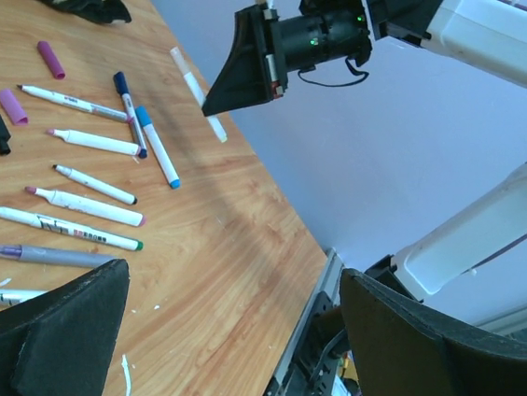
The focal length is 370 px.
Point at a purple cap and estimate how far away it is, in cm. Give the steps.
Pixel: (45, 49)
Edges: (40, 41), (62, 78)
Span in the image = √((62 - 40)² + (78 - 41)²) = 43 px
Physical span ≈ 4.5 cm
Distance from the camera = focal length × physical span / span in the image = 370 × 4.5 / 43 = 38.7 cm
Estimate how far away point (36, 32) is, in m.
0.40
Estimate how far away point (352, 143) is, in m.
0.74
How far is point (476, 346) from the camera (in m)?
0.07
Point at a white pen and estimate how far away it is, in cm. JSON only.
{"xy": [43, 221], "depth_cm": 27.3}
